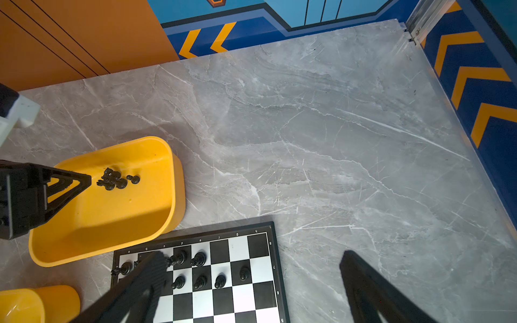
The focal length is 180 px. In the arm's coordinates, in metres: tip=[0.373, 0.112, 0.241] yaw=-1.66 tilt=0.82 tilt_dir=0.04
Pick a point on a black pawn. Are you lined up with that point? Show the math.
Black pawn: pixel (221, 279)
Where the gripper would land if lowered straight down: (268, 237)
Gap right in the picture: about -0.073 m
Gap up in the picture: about -0.057 m
Picture right, in the arm's axes = (cos(yaw), sin(yaw)) = (cos(-1.66), sin(-1.66)) = (-0.089, -0.996)
Picture up, in the arm's axes = (-sin(yaw), cos(yaw)) = (0.996, -0.089)
Move = gap right * picture right + gap up * picture up = -0.073 * (-0.089, -0.996) + (-0.057) * (0.996, -0.089) = (-0.050, 0.078) m
Goal = tip + move = (0.373, 0.112) + (-0.050, 0.078) = (0.323, 0.190) m
Distance to move = sqrt((-0.050)^2 + 0.078^2) = 0.093 m
Lined up (within 0.02 m)? 0.093 >= 0.02, so no
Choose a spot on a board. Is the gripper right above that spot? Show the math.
Board: pixel (250, 301)
Where the gripper would land if lowered straight down: (268, 237)
Gap right in the picture: about -0.030 m
Gap up in the picture: about -0.083 m
Picture right, in the arm's axes = (cos(yaw), sin(yaw)) = (cos(-1.66), sin(-1.66)) = (-0.089, -0.996)
Picture up, in the arm's axes = (-sin(yaw), cos(yaw)) = (0.996, -0.089)
Move = gap right * picture right + gap up * picture up = -0.030 * (-0.089, -0.996) + (-0.083) * (0.996, -0.089) = (-0.080, 0.037) m
Goal = tip + move = (0.373, 0.112) + (-0.080, 0.037) = (0.293, 0.149) m
Distance to move = sqrt((-0.080)^2 + 0.037^2) = 0.088 m
Lined up (within 0.02 m)? 0.088 >= 0.02, so no
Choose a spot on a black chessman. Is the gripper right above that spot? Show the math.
Black chessman: pixel (198, 260)
Where the gripper would land if lowered straight down: (268, 237)
Gap right in the picture: about -0.108 m
Gap up in the picture: about -0.031 m
Picture right, in the arm's axes = (cos(yaw), sin(yaw)) = (cos(-1.66), sin(-1.66)) = (-0.089, -0.996)
Picture up, in the arm's axes = (-sin(yaw), cos(yaw)) = (0.996, -0.089)
Move = gap right * picture right + gap up * picture up = -0.108 * (-0.089, -0.996) + (-0.031) * (0.996, -0.089) = (-0.021, 0.110) m
Goal = tip + move = (0.373, 0.112) + (-0.021, 0.110) = (0.352, 0.222) m
Distance to move = sqrt((-0.021)^2 + 0.110^2) = 0.112 m
Lined up (within 0.02 m)? 0.112 >= 0.02, so no
